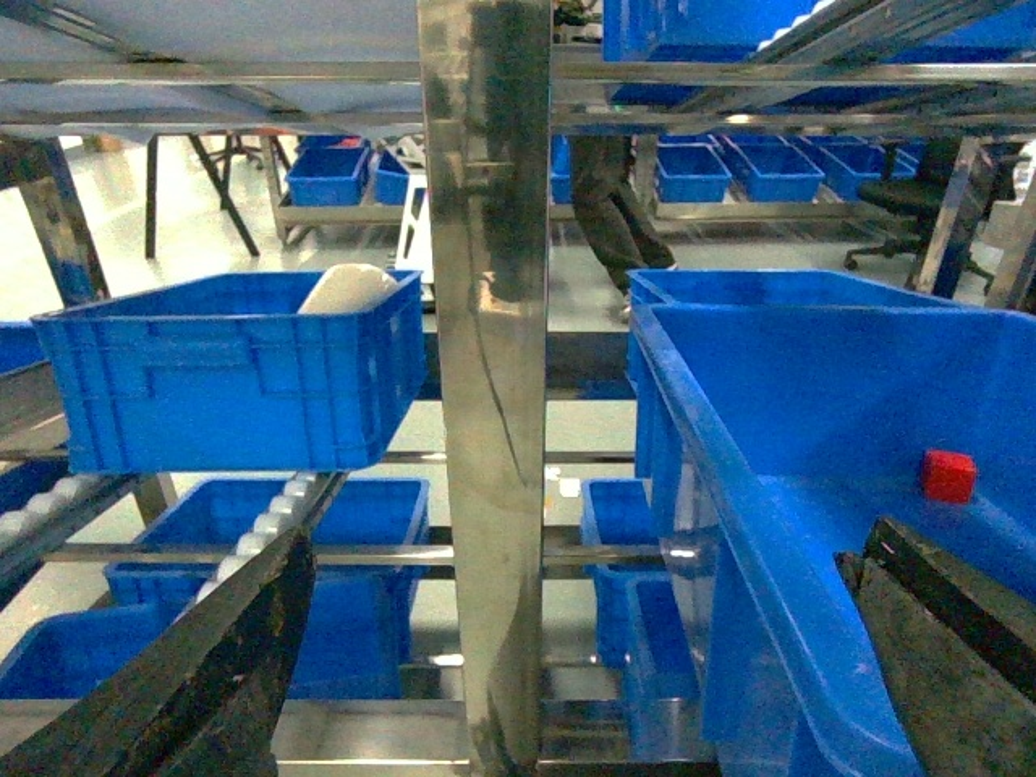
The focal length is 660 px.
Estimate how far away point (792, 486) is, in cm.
63.0
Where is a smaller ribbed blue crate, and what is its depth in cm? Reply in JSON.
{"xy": [229, 382], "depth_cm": 63.3}
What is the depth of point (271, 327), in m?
0.615
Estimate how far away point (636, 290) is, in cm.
90.9
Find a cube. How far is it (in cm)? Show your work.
Pixel: (947, 475)
Edges: (944, 502), (952, 452)
Span in the image = √((952 - 944)² + (502 - 452)²) = 51 px
Actual span ≈ 4.6 cm
Distance from the camera = focal length · actual span / span in the image = 660 · 4.6 / 51 = 59.5 cm
